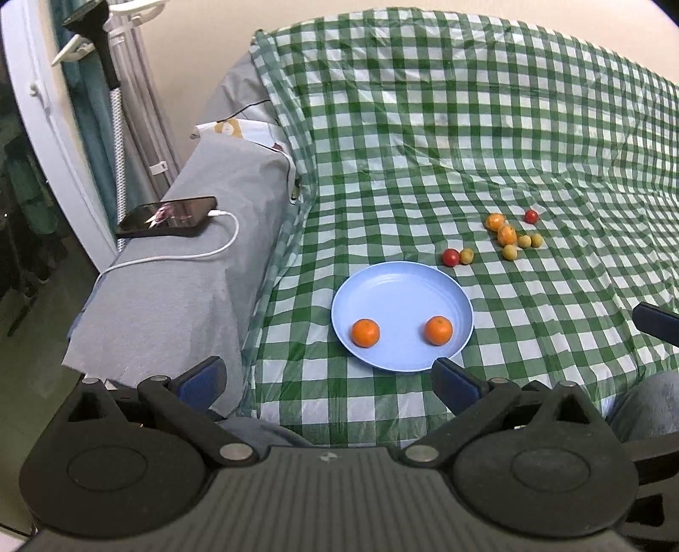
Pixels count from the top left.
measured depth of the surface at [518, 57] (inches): 20.7
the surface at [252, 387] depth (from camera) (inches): 14.7
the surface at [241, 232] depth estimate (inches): 16.9
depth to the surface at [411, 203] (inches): 25.4
